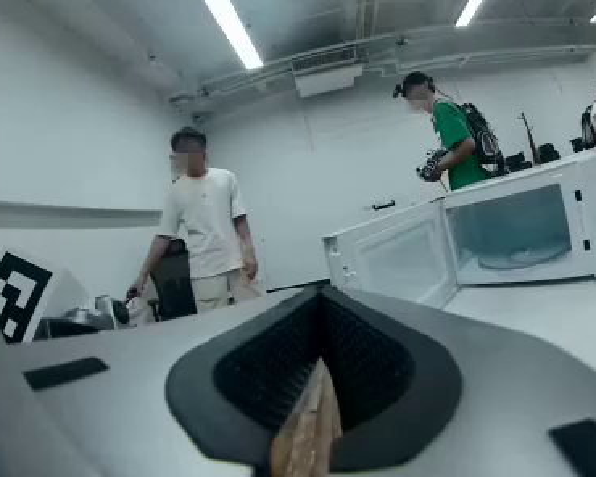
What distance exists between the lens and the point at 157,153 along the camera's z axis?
2.65 metres

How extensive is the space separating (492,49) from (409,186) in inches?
107.21

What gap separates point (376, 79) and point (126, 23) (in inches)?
134.68

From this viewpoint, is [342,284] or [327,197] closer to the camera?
[342,284]

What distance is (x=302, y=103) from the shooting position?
10.944 feet

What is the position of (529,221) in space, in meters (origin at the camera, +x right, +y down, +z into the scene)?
(0.685, -0.008, 0.555)

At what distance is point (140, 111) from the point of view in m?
2.34

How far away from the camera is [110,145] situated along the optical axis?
1946 mm

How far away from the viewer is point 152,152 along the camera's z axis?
8.398 feet

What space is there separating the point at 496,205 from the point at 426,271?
0.38 meters

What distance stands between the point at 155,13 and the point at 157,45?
0.47 m

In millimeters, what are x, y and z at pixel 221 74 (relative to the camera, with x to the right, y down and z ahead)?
(-1144, -2220, 2852)

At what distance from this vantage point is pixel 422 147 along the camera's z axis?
3.09m

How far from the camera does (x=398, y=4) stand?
203.8 cm

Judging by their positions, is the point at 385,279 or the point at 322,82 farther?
the point at 322,82

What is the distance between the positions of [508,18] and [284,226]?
16.065 ft

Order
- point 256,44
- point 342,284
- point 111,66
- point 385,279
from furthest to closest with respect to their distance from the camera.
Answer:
point 256,44 > point 111,66 > point 385,279 > point 342,284

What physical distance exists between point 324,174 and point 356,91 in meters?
1.43

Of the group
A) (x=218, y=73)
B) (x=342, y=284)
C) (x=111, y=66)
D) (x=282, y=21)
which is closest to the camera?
(x=342, y=284)

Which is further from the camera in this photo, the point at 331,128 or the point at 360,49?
the point at 331,128

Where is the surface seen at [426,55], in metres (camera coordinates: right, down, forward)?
(1.918, -2.650, 2.642)

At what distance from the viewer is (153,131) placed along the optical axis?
101.73 inches

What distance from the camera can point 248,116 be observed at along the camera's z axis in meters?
3.51
